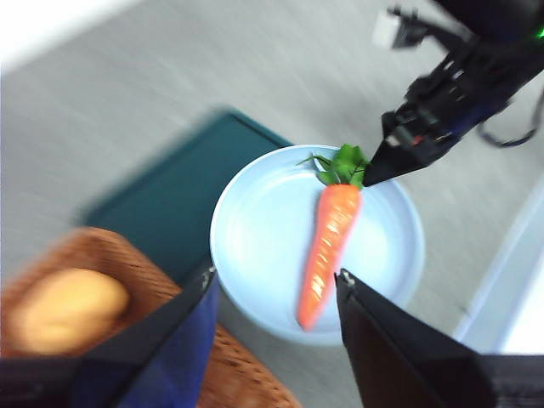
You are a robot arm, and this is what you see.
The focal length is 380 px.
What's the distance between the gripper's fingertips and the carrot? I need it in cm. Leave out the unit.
24.9
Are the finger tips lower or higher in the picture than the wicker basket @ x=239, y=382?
higher
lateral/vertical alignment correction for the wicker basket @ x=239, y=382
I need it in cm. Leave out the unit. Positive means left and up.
[3.4, -18.7]
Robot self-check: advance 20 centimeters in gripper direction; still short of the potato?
no
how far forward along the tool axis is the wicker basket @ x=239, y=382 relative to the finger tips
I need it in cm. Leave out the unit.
14.3
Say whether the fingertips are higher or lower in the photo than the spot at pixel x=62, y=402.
higher
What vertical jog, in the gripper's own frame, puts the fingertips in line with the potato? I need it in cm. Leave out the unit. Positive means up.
-13.3
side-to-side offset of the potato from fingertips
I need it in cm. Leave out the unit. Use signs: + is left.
18.1
